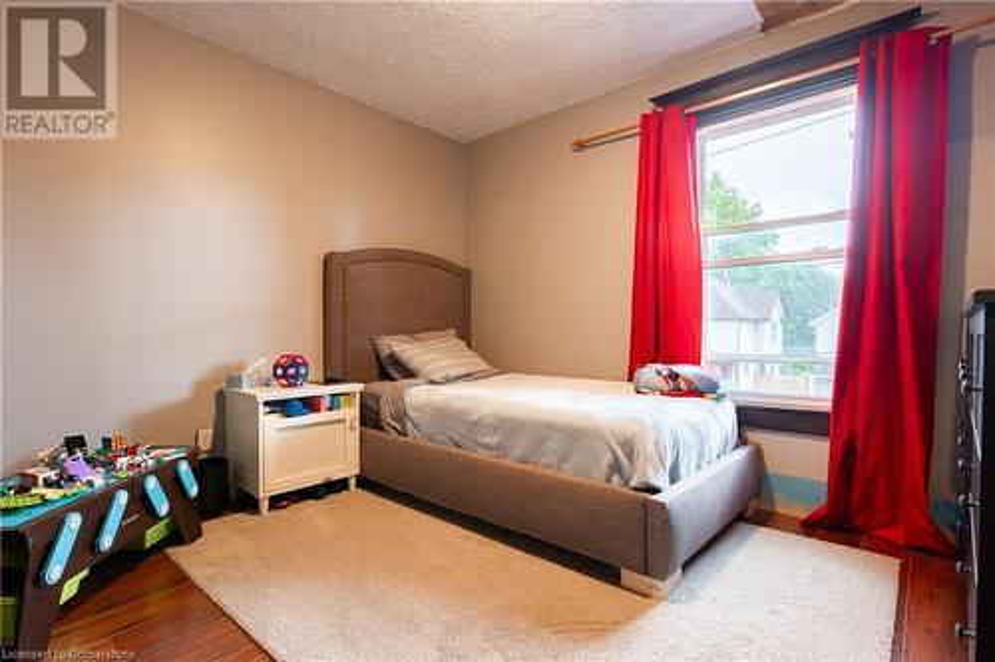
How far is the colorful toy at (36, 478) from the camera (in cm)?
164.3
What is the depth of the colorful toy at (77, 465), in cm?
168.8
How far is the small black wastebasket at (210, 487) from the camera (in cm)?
235.6
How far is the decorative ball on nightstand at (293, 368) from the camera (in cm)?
258.8
